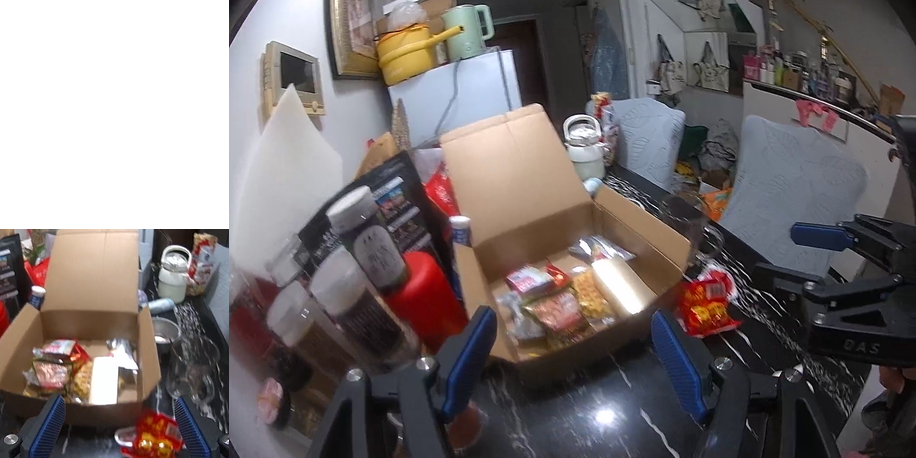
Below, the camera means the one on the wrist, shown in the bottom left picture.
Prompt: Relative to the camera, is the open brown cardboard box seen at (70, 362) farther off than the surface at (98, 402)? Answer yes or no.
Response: Yes

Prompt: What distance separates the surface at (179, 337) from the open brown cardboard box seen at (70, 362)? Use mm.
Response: ~201 millimetres

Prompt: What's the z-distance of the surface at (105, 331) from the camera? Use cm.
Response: ~49.6 centimetres

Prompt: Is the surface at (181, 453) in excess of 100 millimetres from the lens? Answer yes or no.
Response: Yes

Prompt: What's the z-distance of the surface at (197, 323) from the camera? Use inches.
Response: ~23.4 inches

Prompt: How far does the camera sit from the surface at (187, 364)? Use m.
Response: ~0.310 metres

